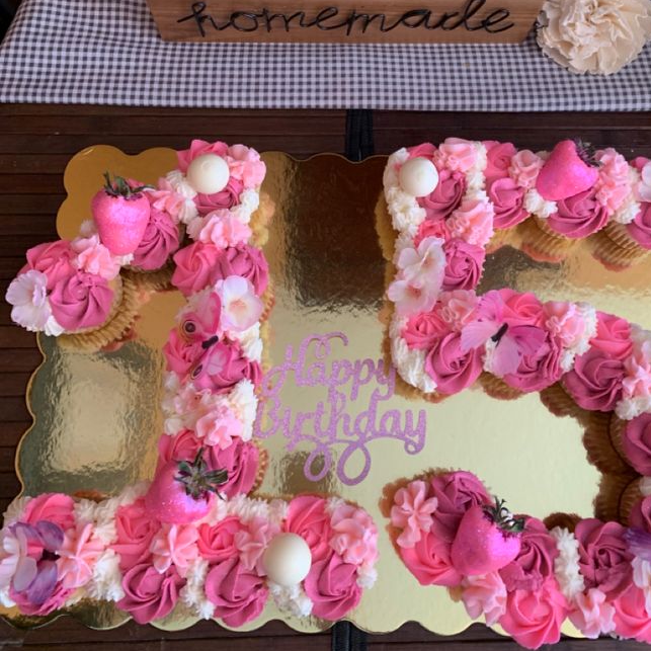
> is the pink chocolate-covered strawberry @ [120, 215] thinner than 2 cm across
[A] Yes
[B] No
B
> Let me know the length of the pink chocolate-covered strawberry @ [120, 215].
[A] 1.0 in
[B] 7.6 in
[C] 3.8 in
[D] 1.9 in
D
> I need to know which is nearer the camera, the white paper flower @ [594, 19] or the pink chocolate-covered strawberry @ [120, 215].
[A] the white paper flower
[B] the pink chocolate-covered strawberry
B
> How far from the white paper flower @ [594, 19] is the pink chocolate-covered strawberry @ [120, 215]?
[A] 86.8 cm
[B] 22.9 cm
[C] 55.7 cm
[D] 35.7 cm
D
